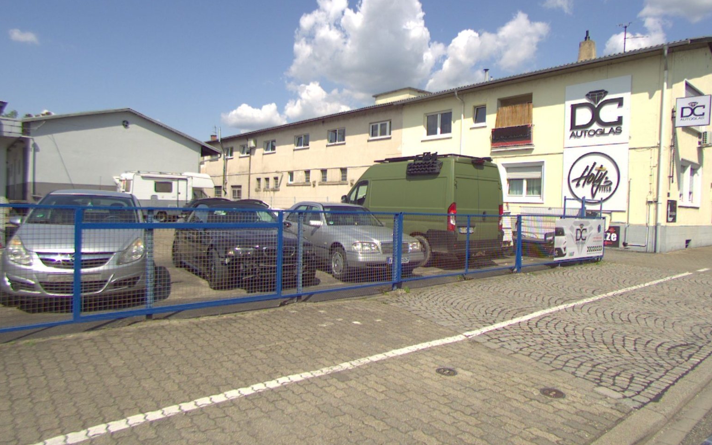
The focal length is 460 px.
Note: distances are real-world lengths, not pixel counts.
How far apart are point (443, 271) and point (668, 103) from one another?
508 inches

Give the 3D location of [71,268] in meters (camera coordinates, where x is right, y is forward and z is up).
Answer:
(-3.25, 5.22, -0.51)

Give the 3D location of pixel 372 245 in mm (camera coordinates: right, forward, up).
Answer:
(292, 8509, -415)

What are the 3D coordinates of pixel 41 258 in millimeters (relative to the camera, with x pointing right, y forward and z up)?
(-3566, 5168, -392)

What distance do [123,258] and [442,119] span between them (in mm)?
24891

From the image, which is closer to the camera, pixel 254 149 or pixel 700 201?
pixel 700 201

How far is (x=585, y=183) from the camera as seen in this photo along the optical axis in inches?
746

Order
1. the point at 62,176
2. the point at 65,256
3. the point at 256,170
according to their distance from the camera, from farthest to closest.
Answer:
the point at 256,170 > the point at 62,176 > the point at 65,256

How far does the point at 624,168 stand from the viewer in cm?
1784

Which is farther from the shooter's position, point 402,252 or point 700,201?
point 700,201

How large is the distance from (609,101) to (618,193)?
11.6 ft

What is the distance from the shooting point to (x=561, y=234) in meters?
11.5

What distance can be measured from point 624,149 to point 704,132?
15.2 ft

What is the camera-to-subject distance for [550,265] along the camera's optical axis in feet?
38.3

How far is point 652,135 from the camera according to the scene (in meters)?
17.2

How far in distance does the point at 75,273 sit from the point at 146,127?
3001 cm

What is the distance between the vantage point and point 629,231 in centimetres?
1776

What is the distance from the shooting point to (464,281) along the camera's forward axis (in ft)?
29.2

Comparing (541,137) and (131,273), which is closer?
(131,273)

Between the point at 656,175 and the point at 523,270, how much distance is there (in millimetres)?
10245

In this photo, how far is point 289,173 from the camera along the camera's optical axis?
117 ft

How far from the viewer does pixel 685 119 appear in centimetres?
1653

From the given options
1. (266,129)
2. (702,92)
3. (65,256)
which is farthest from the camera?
(266,129)
